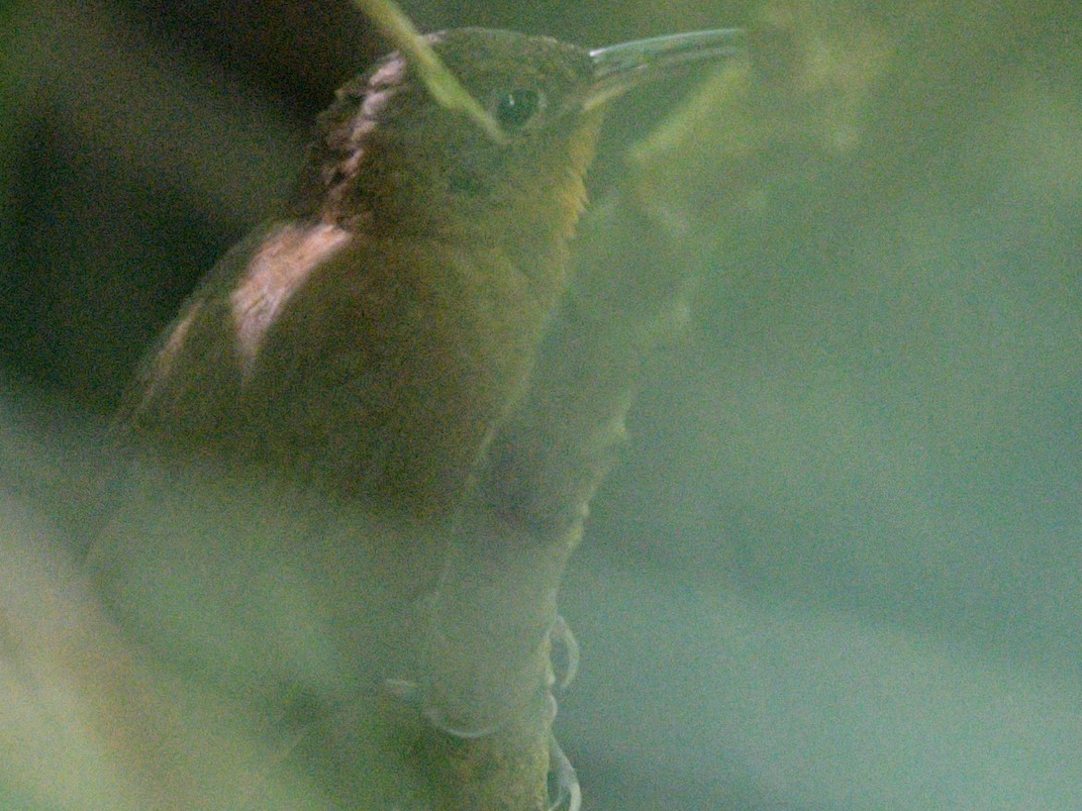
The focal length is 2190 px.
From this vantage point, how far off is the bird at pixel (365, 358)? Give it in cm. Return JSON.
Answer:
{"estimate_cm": 24}
